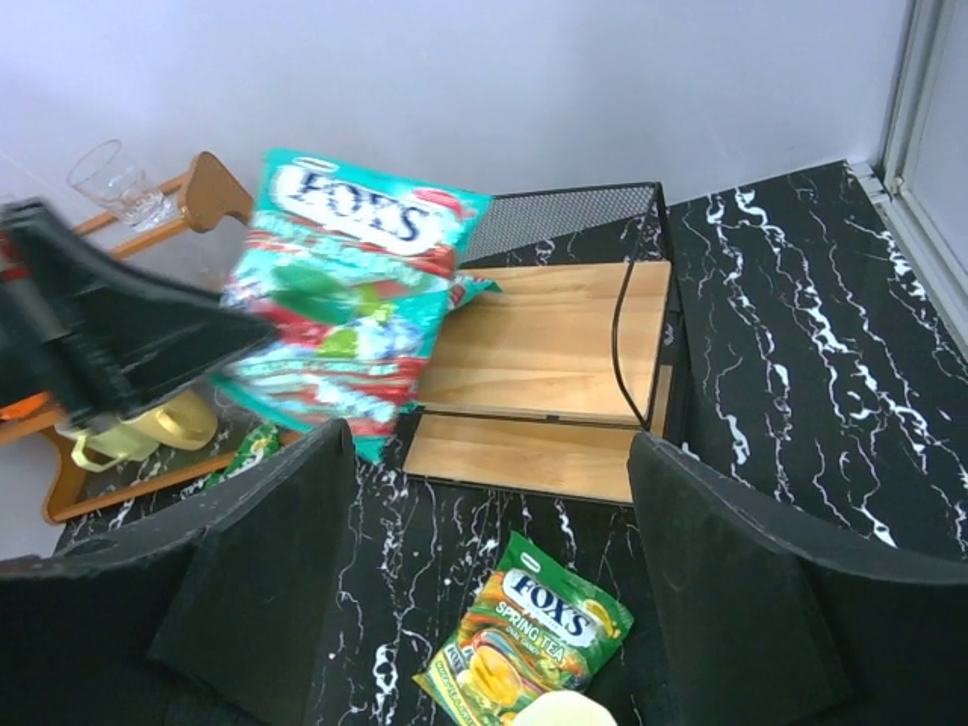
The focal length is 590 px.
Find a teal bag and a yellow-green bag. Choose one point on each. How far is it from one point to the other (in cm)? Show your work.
Teal bag: at (341, 257), depth ≈ 32.1 cm
Yellow-green bag: at (522, 636), depth ≈ 50.2 cm
Offset across the image ≈ 30.7 cm
Depth offset = 50.2 - 32.1 = 18.1 cm
Distance = sqrt(offset across the image^2 + depth offset^2) = sqrt(30.7^2 + 18.1^2) = 35.6 cm
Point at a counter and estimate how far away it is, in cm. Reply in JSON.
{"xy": [787, 303], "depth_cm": 62.1}
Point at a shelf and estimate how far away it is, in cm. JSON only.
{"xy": [560, 341], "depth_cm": 48.5}
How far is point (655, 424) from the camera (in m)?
0.54
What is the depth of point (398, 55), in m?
0.60
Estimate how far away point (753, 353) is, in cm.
60.4
